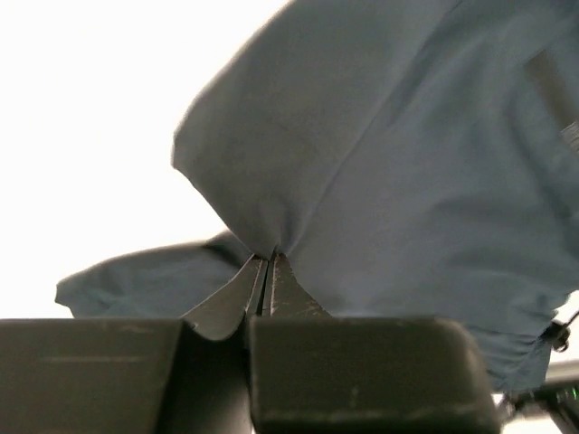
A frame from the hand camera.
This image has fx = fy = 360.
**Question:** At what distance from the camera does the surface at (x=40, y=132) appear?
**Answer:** 21.7 centimeters.

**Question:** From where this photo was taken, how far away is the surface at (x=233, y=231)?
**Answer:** 26.5 centimeters.

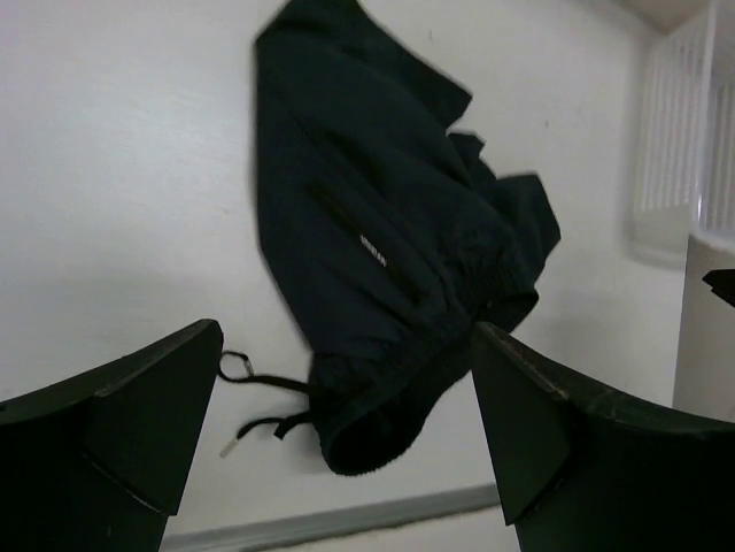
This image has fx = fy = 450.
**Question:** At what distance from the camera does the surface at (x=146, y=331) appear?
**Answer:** 37.7 centimeters.

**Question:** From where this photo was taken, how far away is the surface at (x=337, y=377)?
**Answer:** 44.4 centimeters.

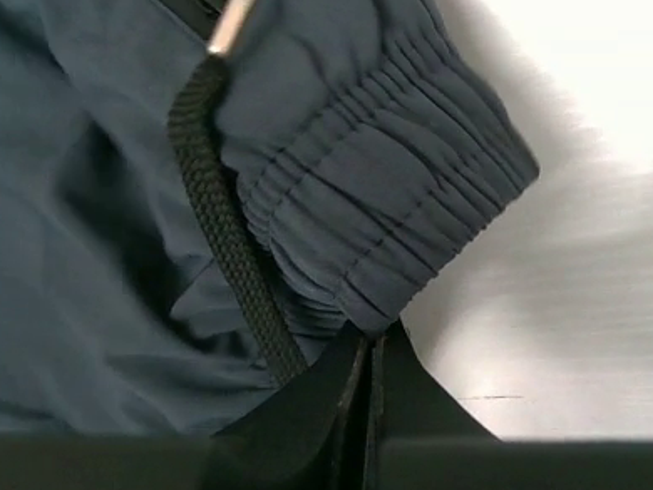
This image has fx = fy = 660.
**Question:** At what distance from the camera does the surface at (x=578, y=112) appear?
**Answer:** 15.4 centimeters.

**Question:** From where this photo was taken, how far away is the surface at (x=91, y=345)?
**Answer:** 22.0 centimeters.

